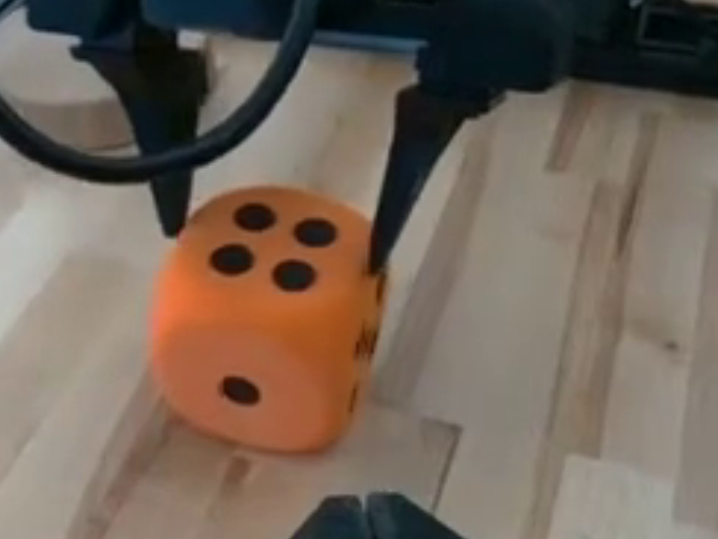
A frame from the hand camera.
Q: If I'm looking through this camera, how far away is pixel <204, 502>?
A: about 379 mm
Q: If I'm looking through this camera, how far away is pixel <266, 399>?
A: about 367 mm
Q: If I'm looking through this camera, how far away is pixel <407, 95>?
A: about 322 mm
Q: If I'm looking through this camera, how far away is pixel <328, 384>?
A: about 364 mm
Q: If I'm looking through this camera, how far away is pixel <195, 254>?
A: about 367 mm
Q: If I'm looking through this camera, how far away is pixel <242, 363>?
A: about 357 mm
